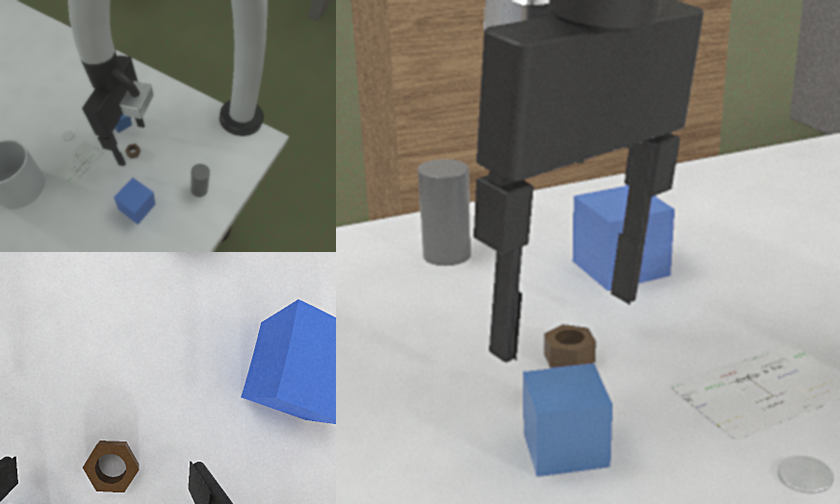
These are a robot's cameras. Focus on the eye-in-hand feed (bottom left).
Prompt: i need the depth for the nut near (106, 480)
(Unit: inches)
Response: 6.0 in

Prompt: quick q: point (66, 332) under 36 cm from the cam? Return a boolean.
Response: true

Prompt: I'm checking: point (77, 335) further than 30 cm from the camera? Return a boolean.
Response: false

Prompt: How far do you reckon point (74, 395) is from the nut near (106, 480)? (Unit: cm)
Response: 5.0 cm

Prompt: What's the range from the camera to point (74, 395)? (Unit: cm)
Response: 16.1 cm

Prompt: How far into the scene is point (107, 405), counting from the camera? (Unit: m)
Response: 0.163 m

